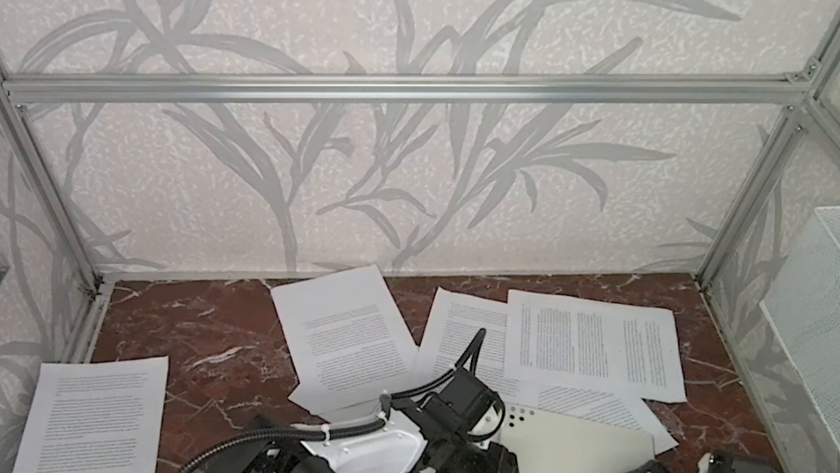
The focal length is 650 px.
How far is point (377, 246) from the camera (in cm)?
122.9
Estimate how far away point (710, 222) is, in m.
1.197
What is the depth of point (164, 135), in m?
1.040
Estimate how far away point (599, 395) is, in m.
1.074
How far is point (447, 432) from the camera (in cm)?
75.0
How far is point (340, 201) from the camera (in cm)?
115.6
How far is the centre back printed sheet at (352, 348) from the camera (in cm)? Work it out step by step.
True size ≈ 21.3 cm
Opposite edges: (293, 362), (411, 335)
Size in the image = sqrt((411 - 293)^2 + (362 - 335)^2) = 121 px
Depth = focal length * true size / size in the image = 650 * 21.3 / 121 = 114.4 cm
